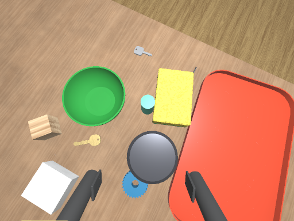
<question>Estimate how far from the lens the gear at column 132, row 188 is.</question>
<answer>283 millimeters</answer>
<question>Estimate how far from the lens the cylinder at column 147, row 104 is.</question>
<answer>282 millimeters</answer>
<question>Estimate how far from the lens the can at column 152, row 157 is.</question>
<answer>195 millimeters</answer>
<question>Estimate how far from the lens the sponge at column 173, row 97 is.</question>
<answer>305 millimeters</answer>
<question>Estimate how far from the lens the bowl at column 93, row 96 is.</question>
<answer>335 millimeters</answer>
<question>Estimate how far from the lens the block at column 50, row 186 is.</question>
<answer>269 millimeters</answer>
